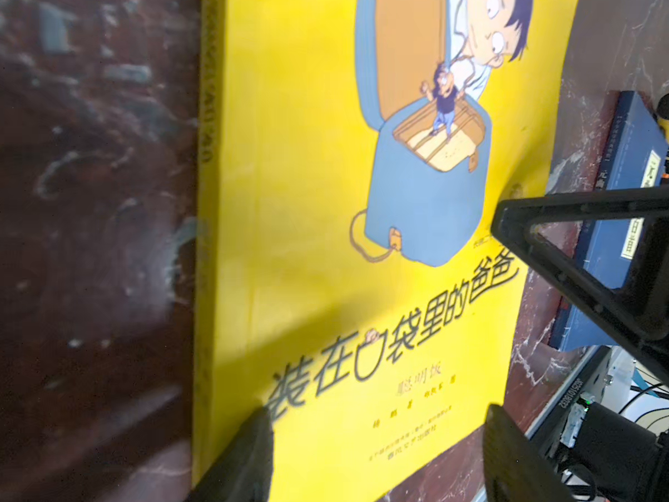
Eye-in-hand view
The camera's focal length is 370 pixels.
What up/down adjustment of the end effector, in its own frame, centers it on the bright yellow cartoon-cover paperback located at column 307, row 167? up 5.4 cm
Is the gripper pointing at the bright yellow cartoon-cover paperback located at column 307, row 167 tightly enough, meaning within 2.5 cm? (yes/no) no
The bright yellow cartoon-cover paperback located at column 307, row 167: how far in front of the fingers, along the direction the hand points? 2.6 cm
